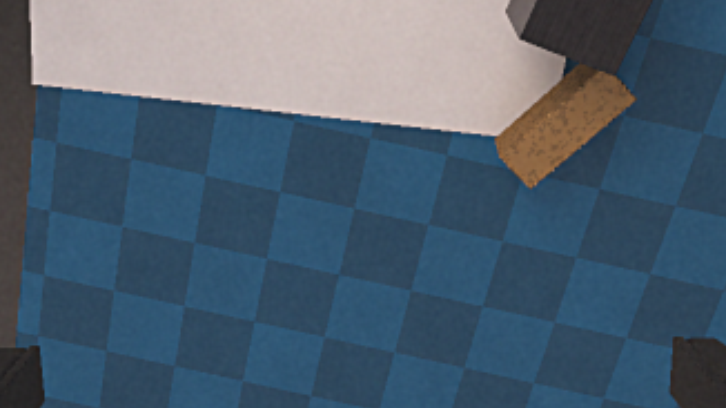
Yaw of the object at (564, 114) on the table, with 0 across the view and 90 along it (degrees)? 45°
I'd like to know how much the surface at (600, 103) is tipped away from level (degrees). 0°
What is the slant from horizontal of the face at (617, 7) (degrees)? 0°
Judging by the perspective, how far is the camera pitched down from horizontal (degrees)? 67°
